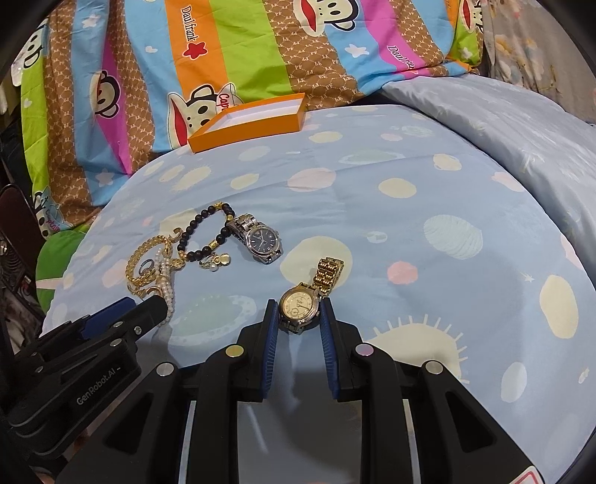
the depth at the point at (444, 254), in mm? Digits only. 134
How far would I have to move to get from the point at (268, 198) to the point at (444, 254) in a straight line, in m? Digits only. 0.160
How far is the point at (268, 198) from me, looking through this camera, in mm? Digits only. 215
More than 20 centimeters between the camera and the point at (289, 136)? Yes
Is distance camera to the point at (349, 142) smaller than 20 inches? Yes
